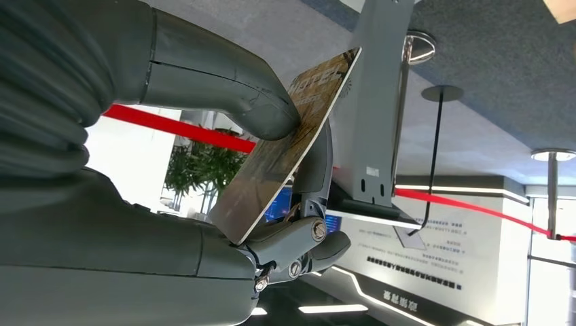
How far is the point at <375, 231> to the point at <469, 25>? In centimetres, please.
=> 515 cm
How far does the camera sit from the point at <375, 231>? In centimetres, please.
=> 610 cm
Report the depth value at the point at <362, 140>. In centimetres, please.
=> 113 cm
Let me know the depth of the point at <365, 168>. In centimetres, please.
=> 112 cm
is the point at <547, 115> closer than 100 cm to the camera
True or false?
=> false
Is the point at <462, 113> nearer to the camera than the point at <420, 184>, or the other way round?
=> the point at <462, 113>
Would the point at <469, 25> be more than 200 cm from the camera in this shot? True or false?
=> false
